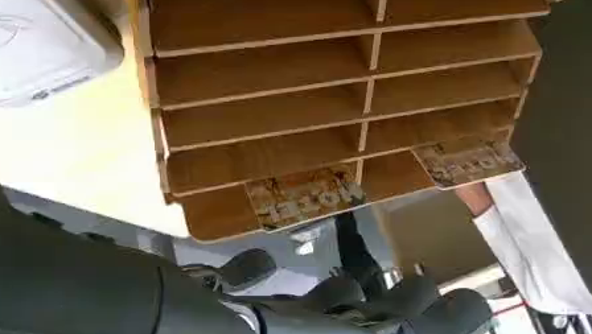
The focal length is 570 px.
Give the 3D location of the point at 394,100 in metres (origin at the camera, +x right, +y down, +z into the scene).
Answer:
(0.049, -0.033, 0.281)

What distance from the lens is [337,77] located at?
0.833 feet

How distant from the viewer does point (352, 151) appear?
11.41 inches

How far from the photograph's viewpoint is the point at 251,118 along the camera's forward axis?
0.266 metres

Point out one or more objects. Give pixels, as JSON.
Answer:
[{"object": "white card sensor", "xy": [24, 20]}]

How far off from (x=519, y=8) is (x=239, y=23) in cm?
13.2

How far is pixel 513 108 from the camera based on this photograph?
311 millimetres

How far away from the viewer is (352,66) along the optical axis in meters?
0.258

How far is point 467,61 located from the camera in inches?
10.61

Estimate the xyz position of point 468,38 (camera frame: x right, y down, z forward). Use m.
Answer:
(0.085, -0.063, 0.274)

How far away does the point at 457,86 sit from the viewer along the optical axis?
292mm

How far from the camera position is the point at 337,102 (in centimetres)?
27.7

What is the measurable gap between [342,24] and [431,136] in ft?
0.317

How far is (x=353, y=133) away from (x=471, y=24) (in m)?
0.081

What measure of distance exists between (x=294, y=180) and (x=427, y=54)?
9.0cm
